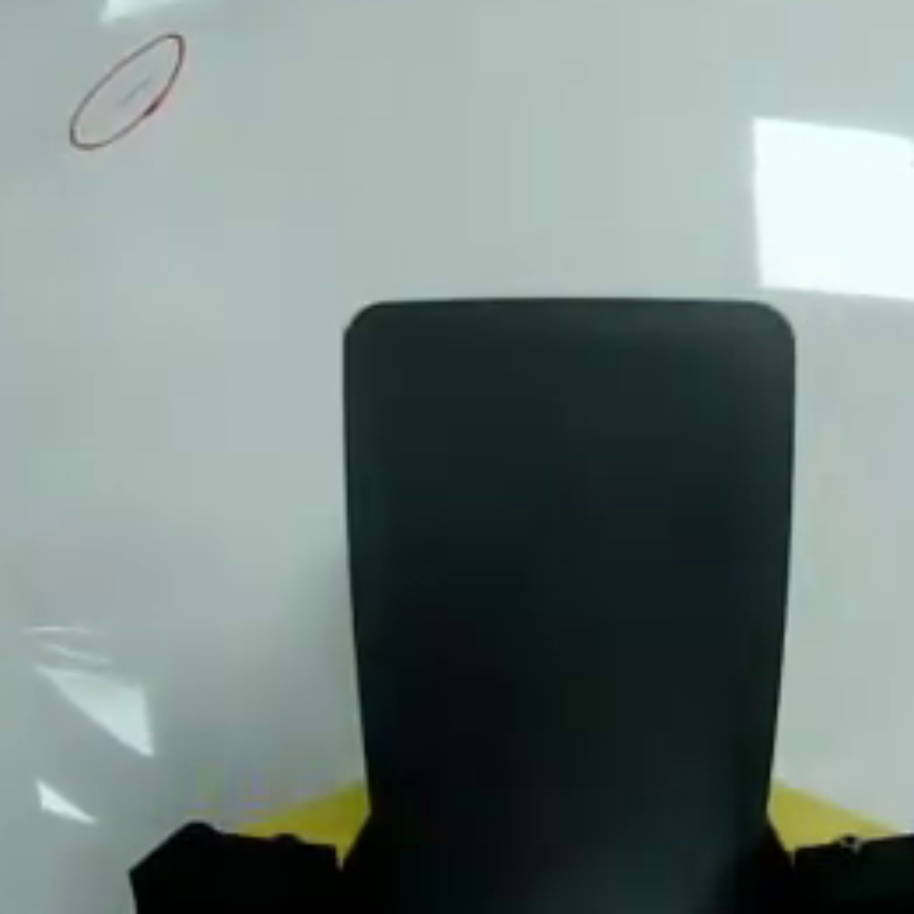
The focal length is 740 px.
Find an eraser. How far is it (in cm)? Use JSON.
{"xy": [569, 688], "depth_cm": 8.3}
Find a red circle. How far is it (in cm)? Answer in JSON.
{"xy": [120, 96], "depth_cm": 17.5}
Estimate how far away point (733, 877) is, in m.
0.088
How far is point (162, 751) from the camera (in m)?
0.180
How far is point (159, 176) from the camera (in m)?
0.175
